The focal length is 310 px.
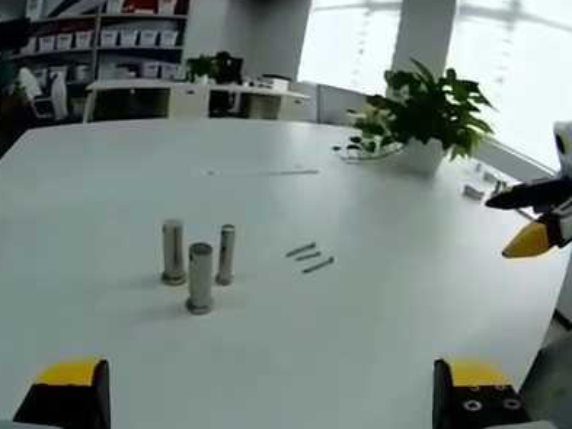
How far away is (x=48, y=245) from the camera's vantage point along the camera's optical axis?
29.0 centimetres

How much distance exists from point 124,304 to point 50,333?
79mm

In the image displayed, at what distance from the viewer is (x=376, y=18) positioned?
9.690 feet

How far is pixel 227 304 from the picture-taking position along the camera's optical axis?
27.9 cm

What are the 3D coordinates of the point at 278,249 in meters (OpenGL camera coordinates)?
(-0.009, -0.044, -0.384)

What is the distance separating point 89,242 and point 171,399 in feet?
0.759

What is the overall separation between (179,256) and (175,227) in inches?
1.29

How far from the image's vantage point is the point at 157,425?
0.156 metres

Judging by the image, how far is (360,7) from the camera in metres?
3.118

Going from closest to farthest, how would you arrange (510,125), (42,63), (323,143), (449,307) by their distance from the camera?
1. (449,307)
2. (323,143)
3. (510,125)
4. (42,63)

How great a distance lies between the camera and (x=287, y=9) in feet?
14.166

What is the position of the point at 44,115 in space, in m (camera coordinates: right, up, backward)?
(-3.164, 1.379, -3.004)

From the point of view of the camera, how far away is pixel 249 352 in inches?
9.17

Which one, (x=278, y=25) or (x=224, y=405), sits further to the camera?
(x=278, y=25)

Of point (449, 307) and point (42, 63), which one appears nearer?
point (449, 307)

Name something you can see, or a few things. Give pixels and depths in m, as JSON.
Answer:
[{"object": "potted plant", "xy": [427, 109], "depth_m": 0.817}]

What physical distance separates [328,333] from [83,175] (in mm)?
506

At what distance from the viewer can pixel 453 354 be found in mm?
261
